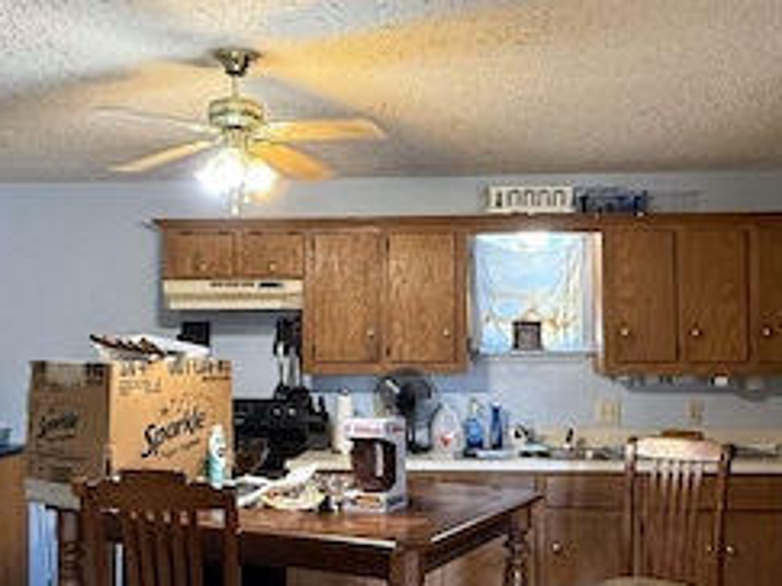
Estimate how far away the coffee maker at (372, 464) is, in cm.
251.6
